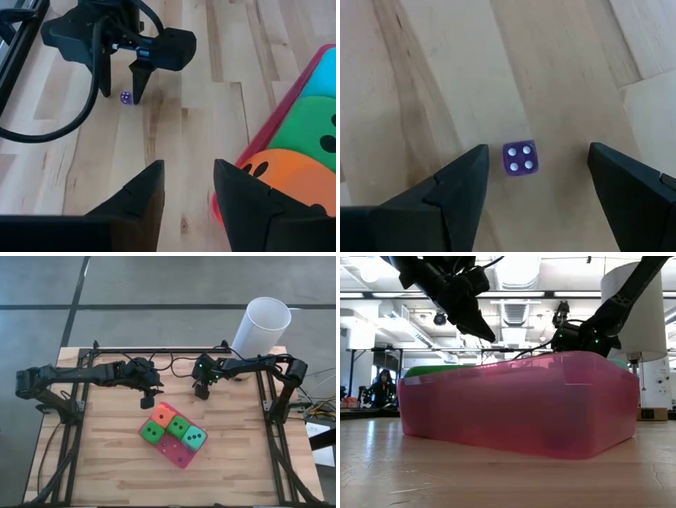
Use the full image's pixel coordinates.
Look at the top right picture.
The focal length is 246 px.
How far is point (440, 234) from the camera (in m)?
0.058
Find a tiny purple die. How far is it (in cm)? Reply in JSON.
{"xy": [520, 158], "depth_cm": 9.7}
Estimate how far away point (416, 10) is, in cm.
11.6
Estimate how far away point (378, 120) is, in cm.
11.2
